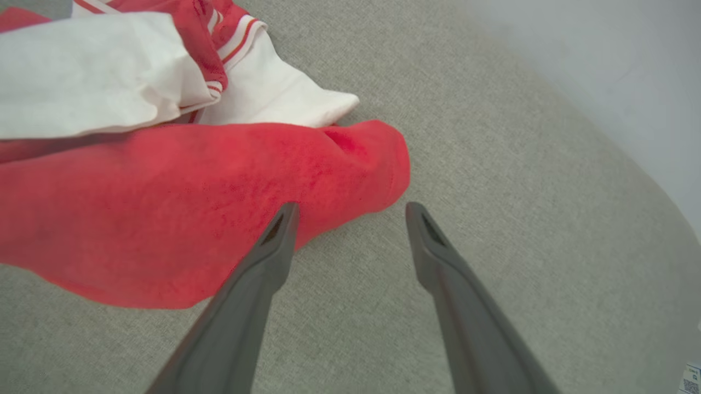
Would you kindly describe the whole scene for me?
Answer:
Several pieces of red and white fabric lie in a loose pile at the upper left of a plain grey surface. Two dark gripper fingers reach in from the bottom, and a pale area fills the upper right corner. Part of a small black-and-white printed code shows at the lower right edge.
Distance of pixel (111,56) from the lens (cm)? Round it. Format: JSON
Answer:
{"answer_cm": 10}
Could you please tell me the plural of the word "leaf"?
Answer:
Leaves
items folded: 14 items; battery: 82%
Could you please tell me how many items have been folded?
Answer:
14 items
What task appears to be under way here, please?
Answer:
It looks like the gripper is being used to handle or sort pieces of cloth.
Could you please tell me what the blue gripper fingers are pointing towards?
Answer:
The gripper fingers are actually dark grey, and they point towards the fabric and the grey surface.
Report the point-to-point distance between pixel (162,143) and pixel (253,175). (in cm) Round it. Format: JSON
Answer:
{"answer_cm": 4}
